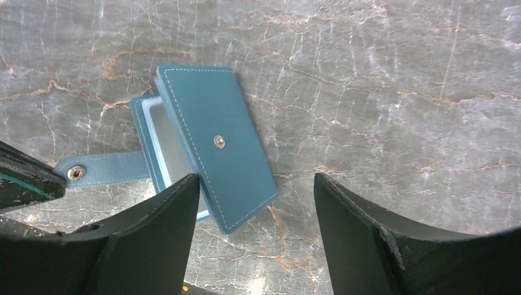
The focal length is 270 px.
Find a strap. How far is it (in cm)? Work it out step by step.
Pixel: (105, 169)
Edges: (99, 154), (102, 185)
Apparent span = √((102 − 99)² + (185 − 154)²) = 31 px
Real span ≈ 2.0 cm
Distance = focal length × real span / apparent span = 270 × 2.0 / 31 = 17.4 cm
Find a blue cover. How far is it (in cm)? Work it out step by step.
Pixel: (199, 90)
Edges: (189, 65), (254, 214)
Apparent span = √((254 − 189)² + (214 − 65)²) = 163 px
Real span ≈ 10.4 cm
Distance = focal length × real span / apparent span = 270 × 10.4 / 163 = 17.2 cm
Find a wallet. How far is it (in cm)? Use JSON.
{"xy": [194, 124], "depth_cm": 15.5}
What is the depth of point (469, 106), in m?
0.220
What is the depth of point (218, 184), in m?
0.156
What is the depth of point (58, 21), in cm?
21.4
